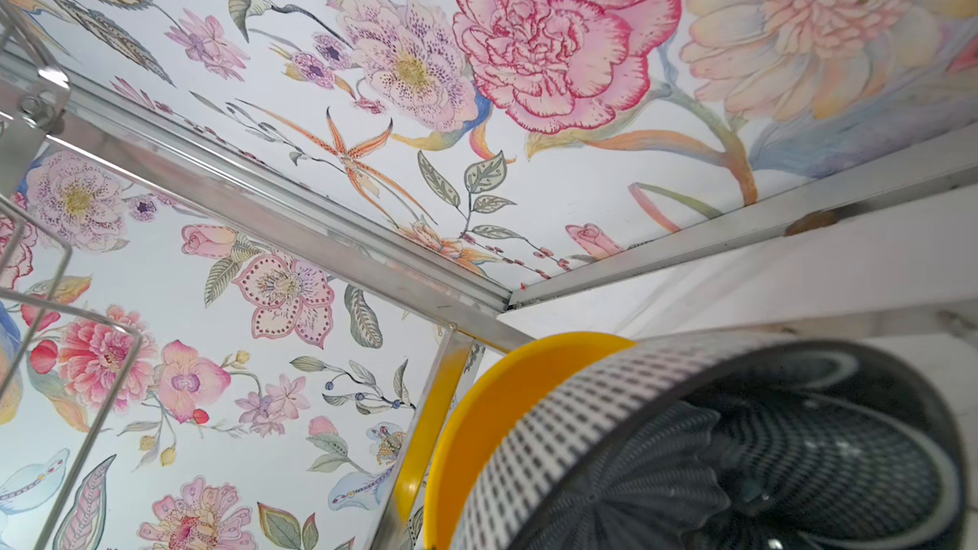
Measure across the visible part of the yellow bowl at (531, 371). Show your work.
Actual size: about 7.8 cm
Opposite edges: (423, 528), (579, 332)
Size in pixels = sqrt((579 - 423)^2 + (528 - 332)^2) = 251 px
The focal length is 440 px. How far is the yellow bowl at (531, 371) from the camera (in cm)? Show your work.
Distance from the camera = focal length * actual size / size in pixels = 440 * 7.8 / 251 = 13.7 cm
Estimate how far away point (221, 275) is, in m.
0.641
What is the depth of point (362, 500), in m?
0.671
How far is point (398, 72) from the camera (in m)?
0.345
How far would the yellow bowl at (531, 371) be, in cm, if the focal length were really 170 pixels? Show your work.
Distance from the camera = focal length * actual size / size in pixels = 170 * 7.8 / 251 = 5.3 cm
